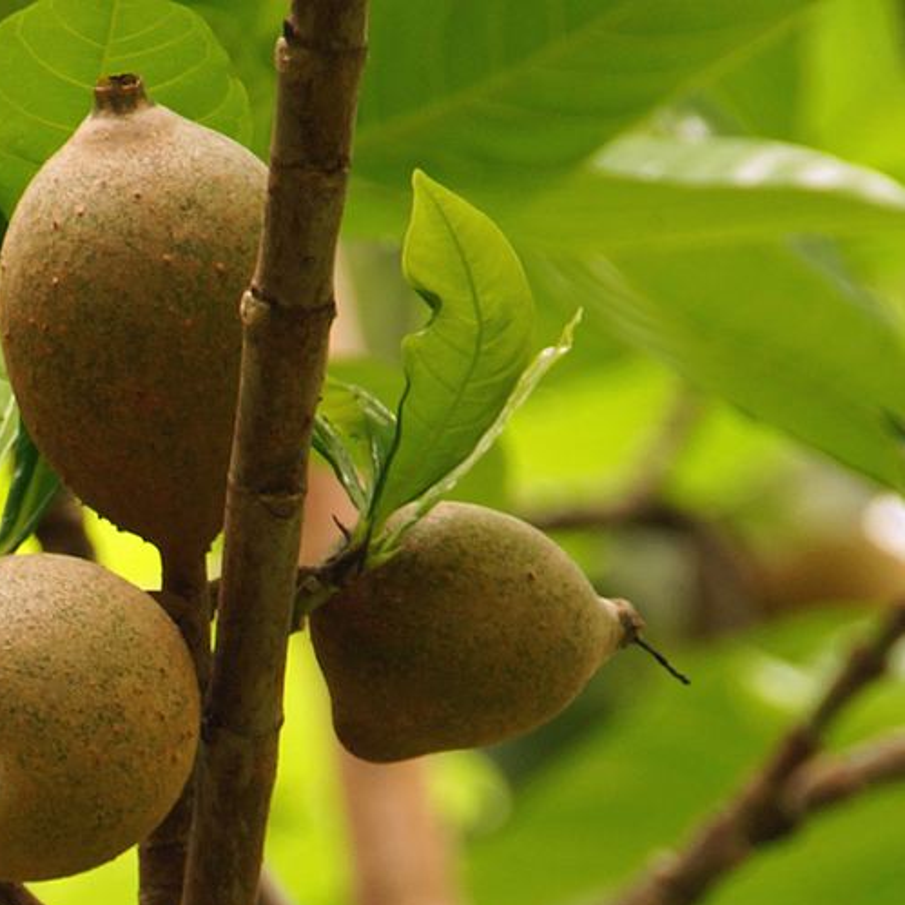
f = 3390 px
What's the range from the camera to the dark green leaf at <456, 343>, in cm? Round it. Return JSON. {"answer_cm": 53}
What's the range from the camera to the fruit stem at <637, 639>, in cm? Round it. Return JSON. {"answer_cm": 56}
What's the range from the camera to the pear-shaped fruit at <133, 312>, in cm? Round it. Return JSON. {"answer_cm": 50}
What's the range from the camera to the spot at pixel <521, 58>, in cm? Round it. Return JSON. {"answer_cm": 71}
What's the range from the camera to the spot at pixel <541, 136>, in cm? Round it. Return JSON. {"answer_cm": 71}
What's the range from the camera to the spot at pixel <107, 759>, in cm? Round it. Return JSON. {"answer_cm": 48}
